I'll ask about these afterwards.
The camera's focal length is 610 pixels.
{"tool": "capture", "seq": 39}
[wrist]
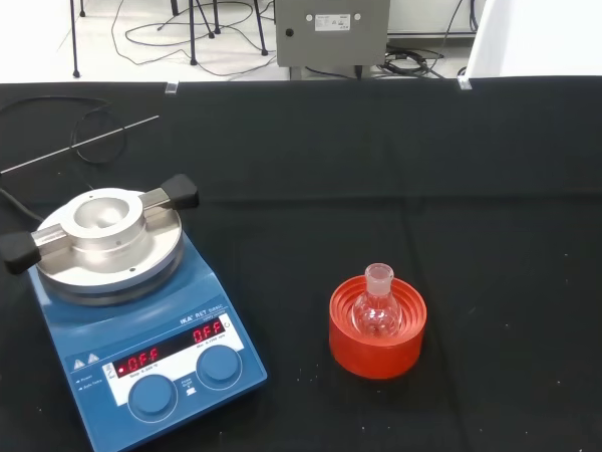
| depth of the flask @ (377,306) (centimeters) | 59 |
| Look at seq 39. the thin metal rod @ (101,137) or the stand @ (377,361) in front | stand |
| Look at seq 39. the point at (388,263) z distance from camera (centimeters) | 72 |
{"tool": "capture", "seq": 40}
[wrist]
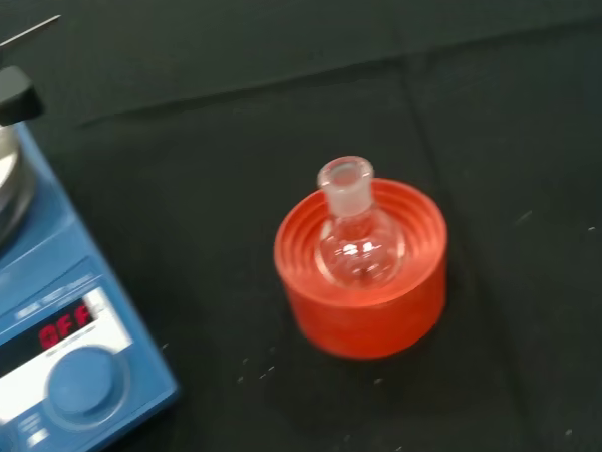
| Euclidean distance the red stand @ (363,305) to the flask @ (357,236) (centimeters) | 4 |
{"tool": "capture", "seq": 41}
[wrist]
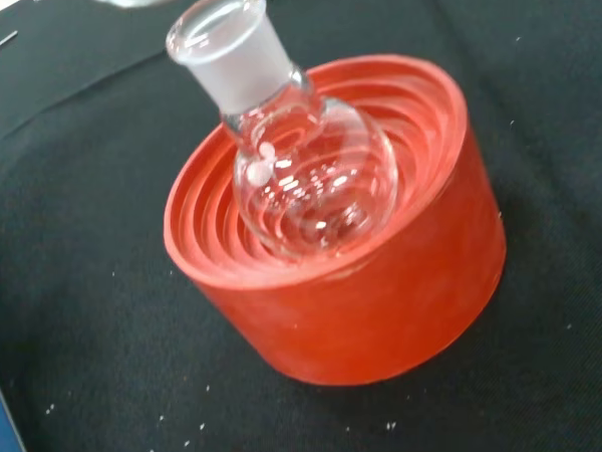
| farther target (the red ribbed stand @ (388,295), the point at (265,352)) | point at (265,352) |
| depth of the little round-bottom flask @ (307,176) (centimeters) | 17 |
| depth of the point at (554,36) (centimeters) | 25 |
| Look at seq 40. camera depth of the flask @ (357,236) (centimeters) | 33 |
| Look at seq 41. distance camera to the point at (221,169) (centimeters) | 21 |
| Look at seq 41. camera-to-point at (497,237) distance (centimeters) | 18 |
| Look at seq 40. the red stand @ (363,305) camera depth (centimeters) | 31 |
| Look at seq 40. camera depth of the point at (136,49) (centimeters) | 62 |
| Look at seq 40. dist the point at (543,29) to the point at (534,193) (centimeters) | 20 |
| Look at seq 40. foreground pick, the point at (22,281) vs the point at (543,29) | point at (22,281) |
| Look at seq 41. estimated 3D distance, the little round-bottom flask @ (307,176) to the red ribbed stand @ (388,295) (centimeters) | 4 |
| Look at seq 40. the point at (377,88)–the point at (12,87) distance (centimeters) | 27 |
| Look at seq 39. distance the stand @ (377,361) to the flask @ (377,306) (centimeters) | 5 |
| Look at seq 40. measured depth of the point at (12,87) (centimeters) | 38 |
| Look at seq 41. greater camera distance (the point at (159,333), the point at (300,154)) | point at (159,333) |
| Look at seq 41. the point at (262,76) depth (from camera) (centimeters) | 16 |
